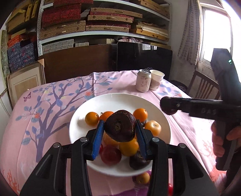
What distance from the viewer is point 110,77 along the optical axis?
49.0 centimetres

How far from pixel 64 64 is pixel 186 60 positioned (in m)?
1.671

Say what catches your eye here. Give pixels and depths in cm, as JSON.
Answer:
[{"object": "dark fruit", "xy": [120, 128], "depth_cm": 10.6}, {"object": "red fruit", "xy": [110, 154], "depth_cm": 14.4}, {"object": "white plate", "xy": [120, 102], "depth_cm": 31.0}]

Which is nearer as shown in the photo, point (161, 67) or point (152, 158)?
point (152, 158)

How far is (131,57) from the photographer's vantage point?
1032 mm

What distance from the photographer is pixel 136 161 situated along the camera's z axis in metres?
0.140

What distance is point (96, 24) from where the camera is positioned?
775 millimetres

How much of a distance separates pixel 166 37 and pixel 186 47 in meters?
0.365

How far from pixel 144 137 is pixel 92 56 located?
1.049 metres

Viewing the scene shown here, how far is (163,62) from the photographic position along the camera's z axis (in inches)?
48.57

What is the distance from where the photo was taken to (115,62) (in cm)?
106.3

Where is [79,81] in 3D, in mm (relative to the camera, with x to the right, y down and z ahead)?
(-193, -88, 422)

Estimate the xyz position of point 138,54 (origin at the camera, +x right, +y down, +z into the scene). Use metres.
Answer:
(0.239, -0.559, 1.036)

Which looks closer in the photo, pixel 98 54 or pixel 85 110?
pixel 85 110

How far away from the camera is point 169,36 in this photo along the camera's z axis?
1.146m

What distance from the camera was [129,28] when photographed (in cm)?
93.9

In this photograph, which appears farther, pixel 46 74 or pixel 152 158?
pixel 46 74

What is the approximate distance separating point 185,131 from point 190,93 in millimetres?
1092
